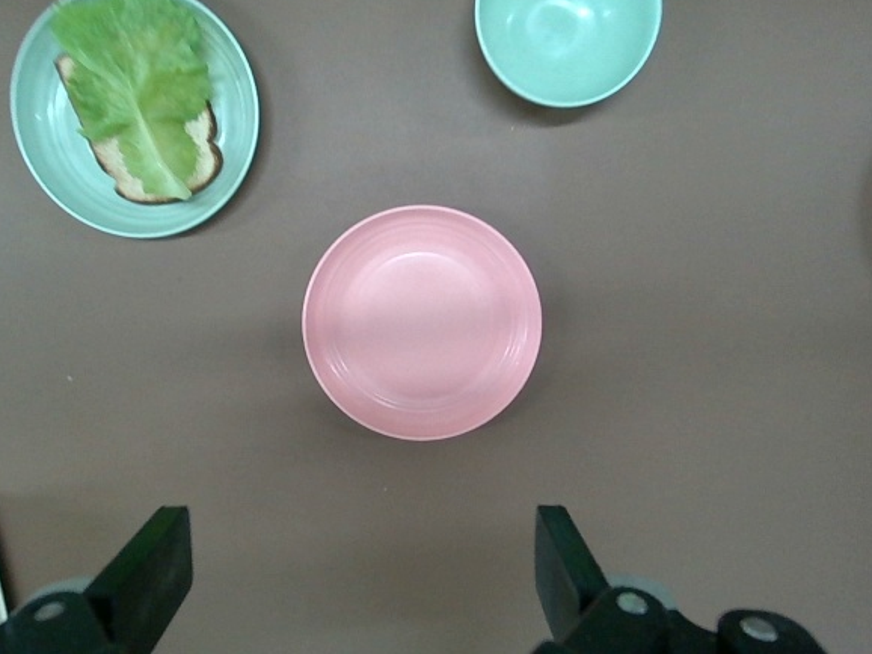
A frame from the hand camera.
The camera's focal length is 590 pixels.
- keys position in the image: No keys in view.
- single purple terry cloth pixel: Not found.
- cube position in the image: Not in this picture.
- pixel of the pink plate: [424, 322]
